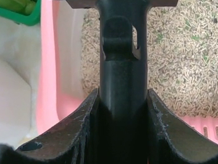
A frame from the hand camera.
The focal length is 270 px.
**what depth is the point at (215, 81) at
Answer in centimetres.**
Approximately 33.4 centimetres.

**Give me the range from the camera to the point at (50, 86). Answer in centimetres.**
That's 29.6 centimetres.

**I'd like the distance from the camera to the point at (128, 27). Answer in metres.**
Roughly 0.110 metres.

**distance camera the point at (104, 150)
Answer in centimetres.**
It's 11.9 centimetres away.

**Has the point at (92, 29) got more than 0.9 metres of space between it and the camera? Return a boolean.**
False

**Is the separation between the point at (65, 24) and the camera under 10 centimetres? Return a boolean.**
False

